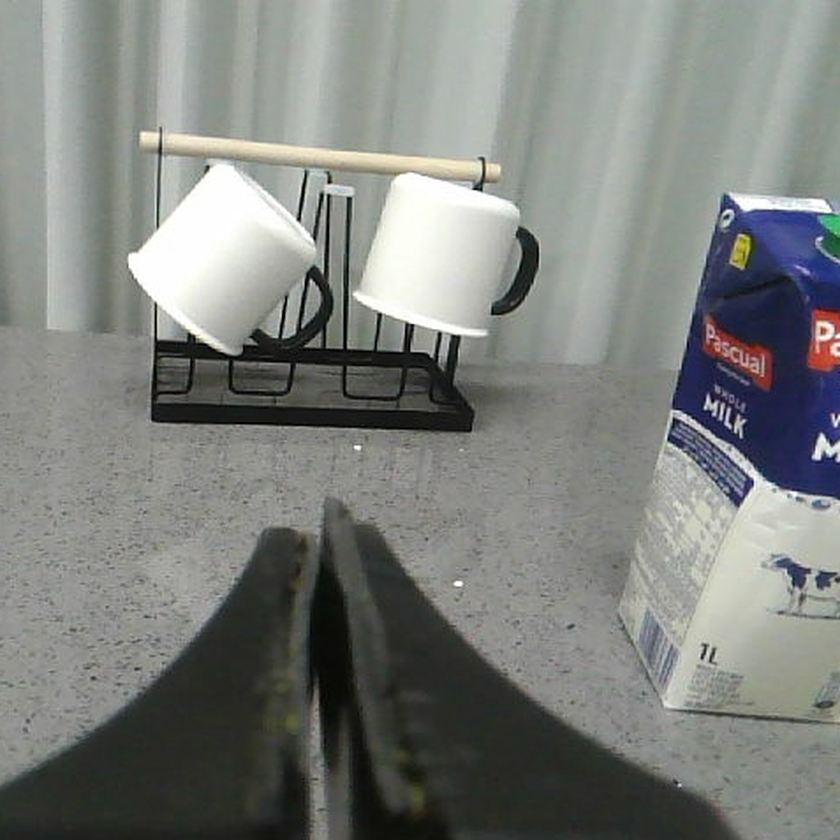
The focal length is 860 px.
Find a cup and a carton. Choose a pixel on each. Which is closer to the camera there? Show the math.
Cup: at (446, 236), depth ~ 53.1 cm
Carton: at (751, 590), depth ~ 33.2 cm
Comparison: 33.2 < 53.1
Closer to the camera: carton
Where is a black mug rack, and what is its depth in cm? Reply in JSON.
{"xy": [337, 383], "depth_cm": 68.2}
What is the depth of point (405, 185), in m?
0.544
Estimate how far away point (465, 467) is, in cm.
56.4
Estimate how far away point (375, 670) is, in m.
0.075
